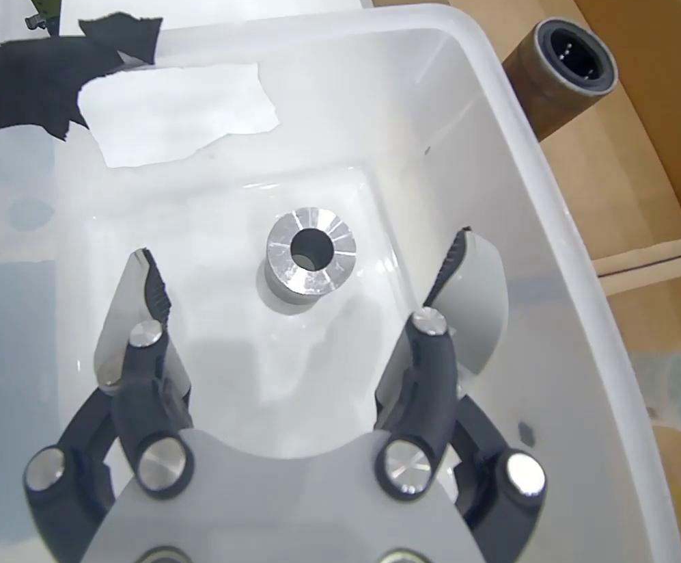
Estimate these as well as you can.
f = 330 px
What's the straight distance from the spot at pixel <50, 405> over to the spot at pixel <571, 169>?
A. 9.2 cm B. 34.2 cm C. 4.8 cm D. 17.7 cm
B. 34.2 cm

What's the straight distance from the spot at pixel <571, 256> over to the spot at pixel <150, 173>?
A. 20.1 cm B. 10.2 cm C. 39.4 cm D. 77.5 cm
A. 20.1 cm

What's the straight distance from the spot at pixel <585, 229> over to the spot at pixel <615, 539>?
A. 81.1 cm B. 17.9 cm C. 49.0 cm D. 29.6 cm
B. 17.9 cm

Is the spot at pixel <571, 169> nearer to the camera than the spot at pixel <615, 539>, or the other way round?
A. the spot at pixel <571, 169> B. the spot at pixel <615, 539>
B. the spot at pixel <615, 539>

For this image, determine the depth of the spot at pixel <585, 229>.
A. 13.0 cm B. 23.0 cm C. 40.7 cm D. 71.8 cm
B. 23.0 cm

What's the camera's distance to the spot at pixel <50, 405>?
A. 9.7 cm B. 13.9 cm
B. 13.9 cm

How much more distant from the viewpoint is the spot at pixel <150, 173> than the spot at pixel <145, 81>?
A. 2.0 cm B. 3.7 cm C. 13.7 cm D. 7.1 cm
D. 7.1 cm

